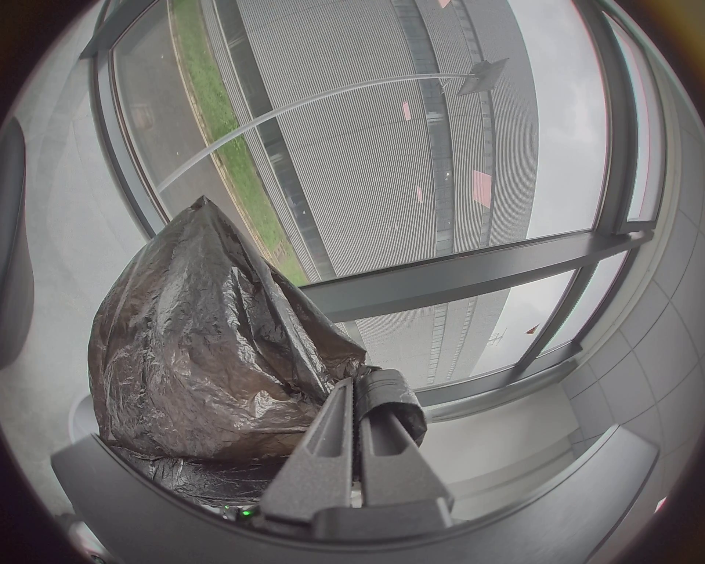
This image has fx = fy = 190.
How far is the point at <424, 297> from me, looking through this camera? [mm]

595 mm

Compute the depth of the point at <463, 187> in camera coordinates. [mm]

635 mm

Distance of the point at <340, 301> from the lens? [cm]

66.8 cm

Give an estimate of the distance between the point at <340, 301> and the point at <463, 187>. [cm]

65.8 cm

